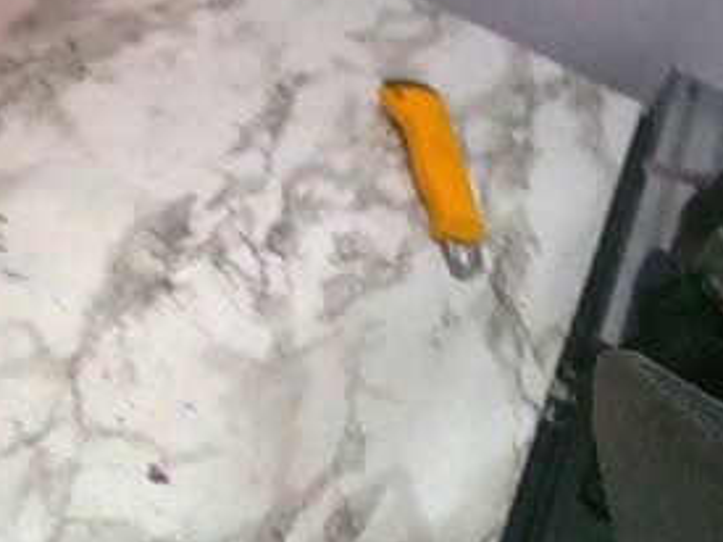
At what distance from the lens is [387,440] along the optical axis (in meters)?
0.469

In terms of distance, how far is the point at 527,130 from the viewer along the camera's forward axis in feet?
2.215

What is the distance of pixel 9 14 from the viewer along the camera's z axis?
596 millimetres

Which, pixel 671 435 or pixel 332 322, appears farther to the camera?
pixel 332 322

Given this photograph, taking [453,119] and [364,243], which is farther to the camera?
[453,119]

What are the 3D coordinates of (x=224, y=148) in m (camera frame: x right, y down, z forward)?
(-0.076, -0.068, 0.573)

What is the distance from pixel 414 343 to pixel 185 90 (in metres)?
0.207

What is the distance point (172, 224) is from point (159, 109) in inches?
3.56

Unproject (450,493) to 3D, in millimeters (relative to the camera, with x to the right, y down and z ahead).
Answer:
(39, 98, 460)

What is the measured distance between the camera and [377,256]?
1.803 feet

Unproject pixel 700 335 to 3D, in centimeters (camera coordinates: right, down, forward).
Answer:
(15.7, 3.0, 48.1)

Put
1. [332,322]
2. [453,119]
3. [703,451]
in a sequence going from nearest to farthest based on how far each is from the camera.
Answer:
[703,451], [332,322], [453,119]

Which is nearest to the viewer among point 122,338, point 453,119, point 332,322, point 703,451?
point 703,451

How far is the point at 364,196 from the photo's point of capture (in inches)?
22.81

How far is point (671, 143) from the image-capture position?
71.2 cm

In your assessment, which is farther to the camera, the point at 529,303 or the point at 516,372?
the point at 529,303

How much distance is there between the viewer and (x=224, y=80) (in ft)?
2.017

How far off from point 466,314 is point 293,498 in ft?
0.503

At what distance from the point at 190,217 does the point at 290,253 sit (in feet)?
0.179

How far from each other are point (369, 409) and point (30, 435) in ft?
0.497

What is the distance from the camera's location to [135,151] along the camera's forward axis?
549mm

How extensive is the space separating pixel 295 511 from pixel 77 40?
0.321 m

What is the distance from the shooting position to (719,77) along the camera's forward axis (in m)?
0.754
